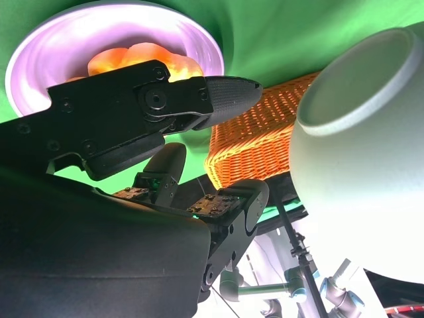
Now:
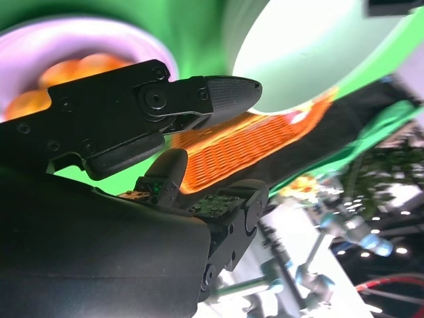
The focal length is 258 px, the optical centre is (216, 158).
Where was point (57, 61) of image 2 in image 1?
[106, 47]
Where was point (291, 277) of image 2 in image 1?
[316, 289]
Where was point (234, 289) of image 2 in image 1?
[256, 290]
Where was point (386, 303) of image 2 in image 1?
out of view
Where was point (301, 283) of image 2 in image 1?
[326, 296]
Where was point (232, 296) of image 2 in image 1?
[253, 297]
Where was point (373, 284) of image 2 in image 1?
[405, 309]
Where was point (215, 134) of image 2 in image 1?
[257, 137]
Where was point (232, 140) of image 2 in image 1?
[272, 142]
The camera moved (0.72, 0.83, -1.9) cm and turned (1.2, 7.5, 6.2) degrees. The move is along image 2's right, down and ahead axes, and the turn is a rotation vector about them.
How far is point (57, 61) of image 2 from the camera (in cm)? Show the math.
Match in image 1: (106, 47)
Lens distortion: small
Without the rotation = (106, 47) rotated by (-1.2, -7.5, -6.2) degrees = (53, 61)
Disparity in x = 53 - 57 = -4 px, too small to triangulate
Depth ≈ 22.4 cm
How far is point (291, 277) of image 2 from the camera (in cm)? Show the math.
Match in image 1: (316, 289)
Lens distortion: small
Without the rotation = (316, 289) rotated by (-1.2, -7.5, -6.2) degrees = (293, 280)
Disparity in y = 280 - 277 = 3 px, too small to triangulate
Depth ≈ 143.6 cm
